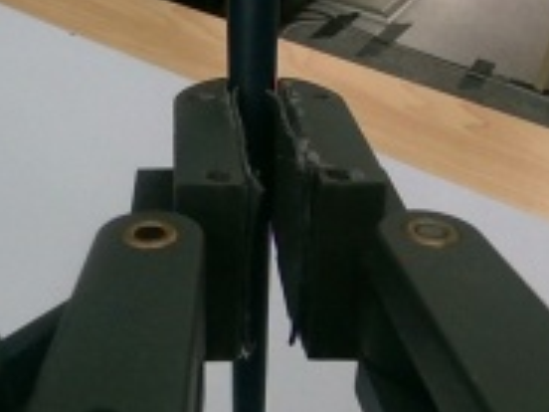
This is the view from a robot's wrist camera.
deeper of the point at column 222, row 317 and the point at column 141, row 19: The point at column 141, row 19
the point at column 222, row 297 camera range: 86 mm
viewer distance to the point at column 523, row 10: 1831 mm
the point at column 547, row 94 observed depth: 1556 mm
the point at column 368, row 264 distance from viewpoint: 83 mm
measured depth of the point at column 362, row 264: 85 mm
